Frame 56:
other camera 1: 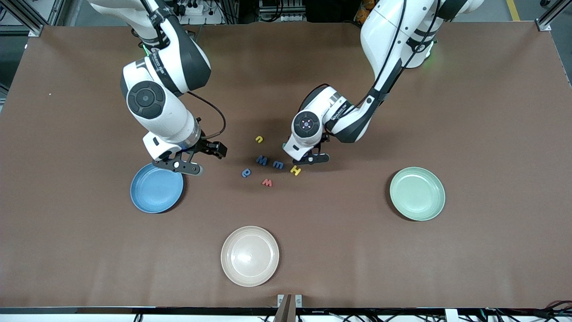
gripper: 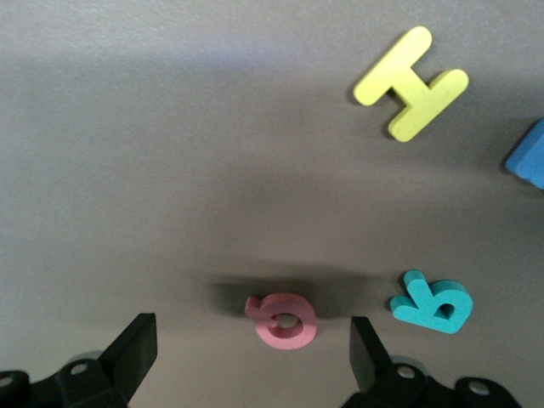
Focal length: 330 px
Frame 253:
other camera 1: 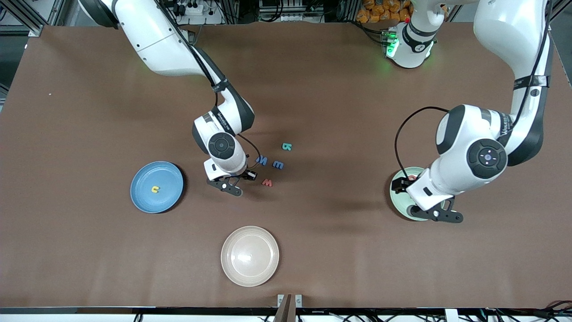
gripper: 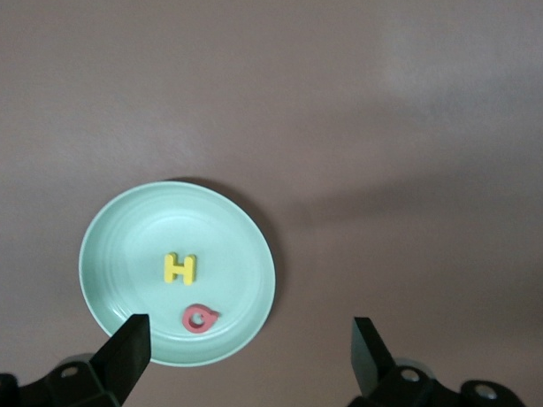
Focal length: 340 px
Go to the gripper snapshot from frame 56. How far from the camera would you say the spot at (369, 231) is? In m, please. 0.153 metres
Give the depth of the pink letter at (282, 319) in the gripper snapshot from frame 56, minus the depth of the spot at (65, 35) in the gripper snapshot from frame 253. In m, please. -0.148 metres
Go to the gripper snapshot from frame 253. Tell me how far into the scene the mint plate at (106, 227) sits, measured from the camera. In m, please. 0.348 metres
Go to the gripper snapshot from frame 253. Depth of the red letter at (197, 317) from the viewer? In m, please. 0.375 metres
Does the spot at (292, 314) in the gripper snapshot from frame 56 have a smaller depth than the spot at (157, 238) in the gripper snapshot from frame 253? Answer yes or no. yes
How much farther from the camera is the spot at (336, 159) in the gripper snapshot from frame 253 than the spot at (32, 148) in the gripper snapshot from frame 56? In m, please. 0.190 metres
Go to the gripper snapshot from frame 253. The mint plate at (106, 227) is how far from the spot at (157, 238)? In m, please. 0.051 metres
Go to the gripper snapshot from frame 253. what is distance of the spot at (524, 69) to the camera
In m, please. 0.321 metres
